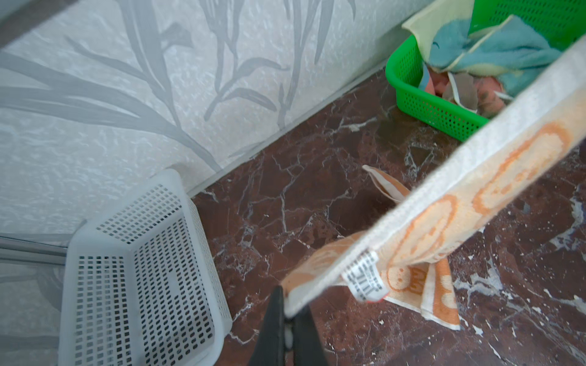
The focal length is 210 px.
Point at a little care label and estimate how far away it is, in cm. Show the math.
Pixel: (377, 291)
Endpoints: (350, 289), (378, 272)
Size in pixels = √((378 − 350)² + (289 − 272)²) = 33 px
Physical size ≈ 1.3 cm
Distance from the camera = focal length × physical size / size in pixels = 210 × 1.3 / 33 = 8.3 cm
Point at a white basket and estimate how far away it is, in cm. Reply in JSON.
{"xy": [145, 311], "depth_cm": 42.3}
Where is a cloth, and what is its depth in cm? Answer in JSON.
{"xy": [511, 148], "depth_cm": 8.6}
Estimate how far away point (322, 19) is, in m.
0.422
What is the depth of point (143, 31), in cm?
30.4
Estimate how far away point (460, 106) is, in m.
0.333
